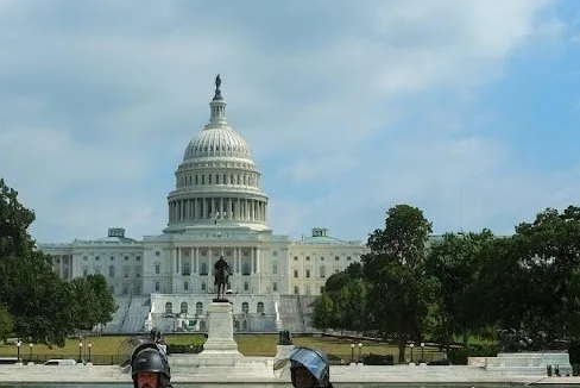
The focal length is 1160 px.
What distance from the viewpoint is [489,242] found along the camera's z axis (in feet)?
263

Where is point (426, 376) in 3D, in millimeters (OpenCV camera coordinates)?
(6457, 8678, 55069)

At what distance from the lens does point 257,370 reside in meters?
54.7

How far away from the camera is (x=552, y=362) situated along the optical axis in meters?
58.0

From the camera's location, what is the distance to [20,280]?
238 ft

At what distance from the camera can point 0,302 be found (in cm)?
7137

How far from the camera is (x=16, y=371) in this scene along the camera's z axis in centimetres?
5598

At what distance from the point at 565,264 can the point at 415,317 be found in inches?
364

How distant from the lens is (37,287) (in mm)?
72284

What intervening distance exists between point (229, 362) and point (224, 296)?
829cm

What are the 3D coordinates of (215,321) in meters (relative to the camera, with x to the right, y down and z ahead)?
(-3.81, 6.55, 58.97)

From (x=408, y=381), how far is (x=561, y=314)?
13.6 meters

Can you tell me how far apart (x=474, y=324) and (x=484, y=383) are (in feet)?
65.3

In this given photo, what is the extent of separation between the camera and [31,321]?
7129 cm

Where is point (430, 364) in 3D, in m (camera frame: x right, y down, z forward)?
(7.34, 8.91, 60.50)

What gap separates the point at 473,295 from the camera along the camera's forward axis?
69.4 metres

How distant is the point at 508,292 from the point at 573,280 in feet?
17.5

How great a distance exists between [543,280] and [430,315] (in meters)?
8.61
